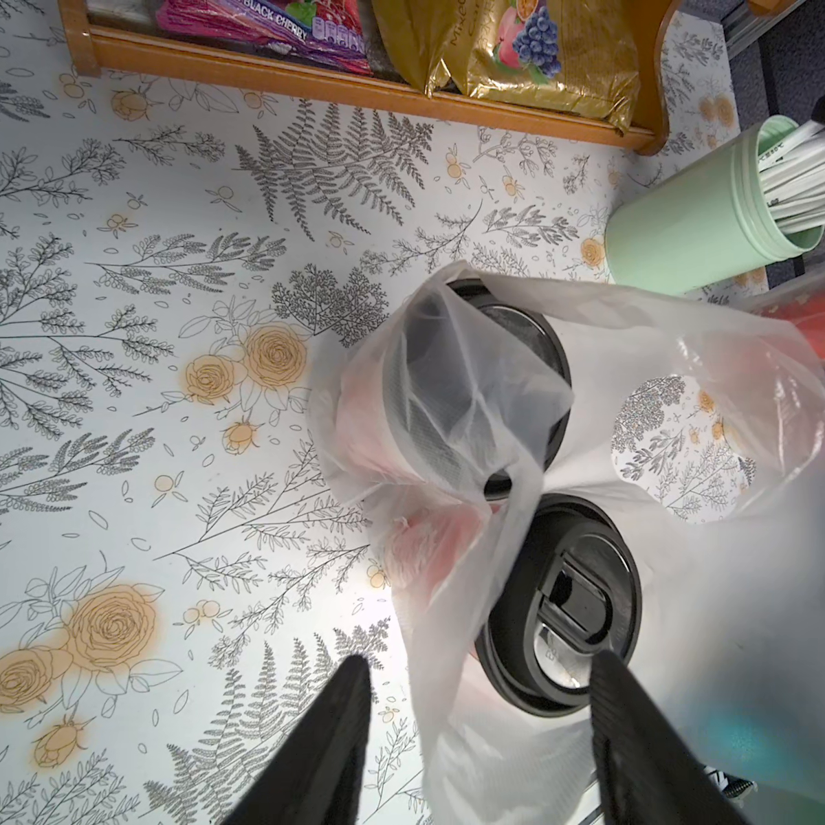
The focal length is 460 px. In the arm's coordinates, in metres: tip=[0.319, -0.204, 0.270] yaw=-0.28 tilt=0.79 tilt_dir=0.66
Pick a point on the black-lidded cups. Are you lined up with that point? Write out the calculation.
Black-lidded cups: at (557, 614)
Where the gripper would land, going straight down: (281, 541)
Offset right in the picture ≈ 0.080 m
Offset up in the picture ≈ -0.014 m
Picture right, in the arm's axes = (cos(yaw), sin(yaw)) = (cos(-0.28), sin(-0.28)) = (0.961, -0.276)
Picture up, in the arm's axes = (-sin(yaw), cos(yaw)) = (0.276, 0.961)
Move = offset right × picture right + offset up × picture up = 0.080 × (0.961, -0.276) + (-0.014) × (0.276, 0.961) = (0.073, -0.036) m
New position = tip + move = (0.319, -0.204) + (0.073, -0.036) = (0.392, -0.240) m
Distance to move = √(0.073² + (-0.036)²) = 0.081 m
Lined up (within 0.02 m)? 0.081 ≥ 0.02, so no
